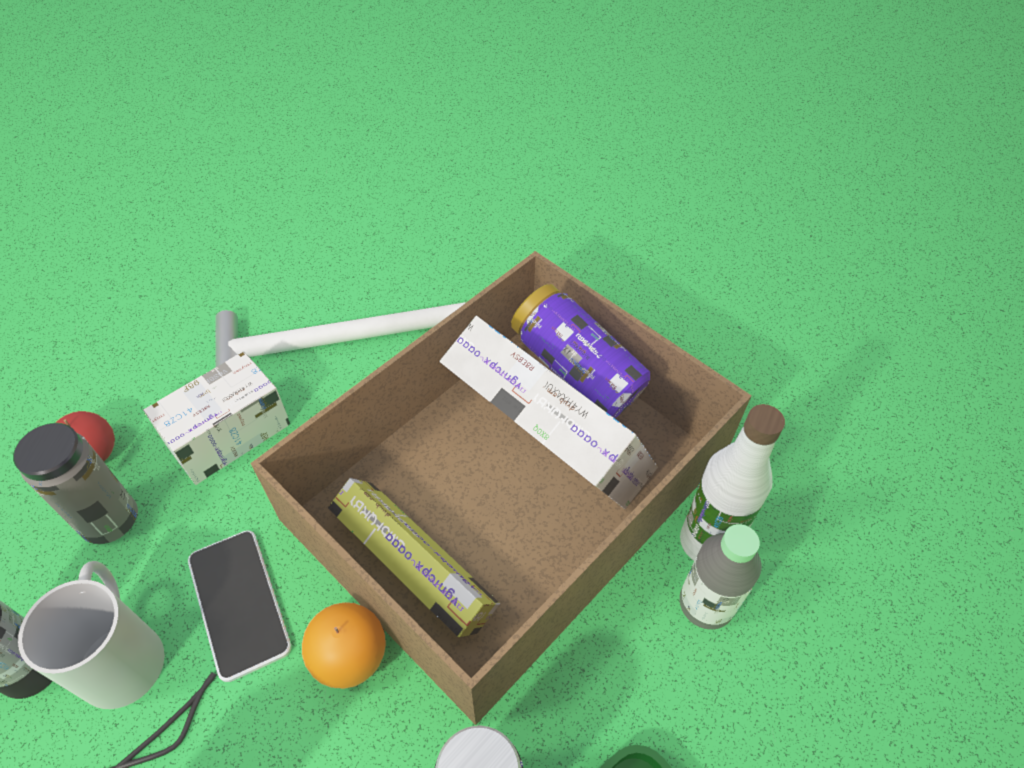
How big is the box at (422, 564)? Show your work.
True size ≈ 19.8 cm
Edge pixels: (344, 487), (483, 624)
Apparent size = √((483 − 344)² + (624 − 487)²) = 195 px
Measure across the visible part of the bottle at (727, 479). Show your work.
True size ≈ 5.7 cm
Edge pixels: (706, 469), (765, 499)
Apparent size = √((765 − 706)² + (499 − 469)²) = 66 px
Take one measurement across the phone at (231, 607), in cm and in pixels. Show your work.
True size ≈ 7.1 cm
Edge pixels: (203, 617), (274, 594)
Apparent size = √((274 − 203)² + (617 − 594)²) = 75 px
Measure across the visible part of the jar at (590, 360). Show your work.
True size ≈ 15.3 cm
Edge pixels: (525, 300), (632, 400)
Apparent size = √((632 − 525)² + (400 − 300)²) = 146 px
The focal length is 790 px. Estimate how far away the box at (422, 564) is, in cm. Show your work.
Distance = focal length × true size ÷ apparent size = 790 × 19.8 ÷ 195 = 80.2 cm
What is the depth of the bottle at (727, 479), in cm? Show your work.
Distance = focal length × true size ÷ apparent size = 790 × 5.7 ÷ 66 = 68.2 cm
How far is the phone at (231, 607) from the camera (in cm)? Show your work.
Distance = focal length × true size ÷ apparent size = 790 × 7.1 ÷ 75 = 74.8 cm
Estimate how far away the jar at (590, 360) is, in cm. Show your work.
Distance = focal length × true size ÷ apparent size = 790 × 15.3 ÷ 146 = 82.8 cm
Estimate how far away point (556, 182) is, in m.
1.178
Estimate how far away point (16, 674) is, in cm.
70.0
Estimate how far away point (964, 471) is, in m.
0.887
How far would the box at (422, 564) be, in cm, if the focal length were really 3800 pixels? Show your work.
Distance = focal length × true size ÷ apparent size = 3800 × 19.8 ÷ 195 = 385.8 cm
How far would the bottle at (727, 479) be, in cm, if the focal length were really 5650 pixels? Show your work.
Distance = focal length × true size ÷ apparent size = 5650 × 5.7 ÷ 66 = 488.0 cm
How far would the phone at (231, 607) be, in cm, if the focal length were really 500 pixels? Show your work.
Distance = focal length × true size ÷ apparent size = 500 × 7.1 ÷ 75 = 47.3 cm
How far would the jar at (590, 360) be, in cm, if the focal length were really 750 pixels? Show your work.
Distance = focal length × true size ÷ apparent size = 750 × 15.3 ÷ 146 = 78.6 cm
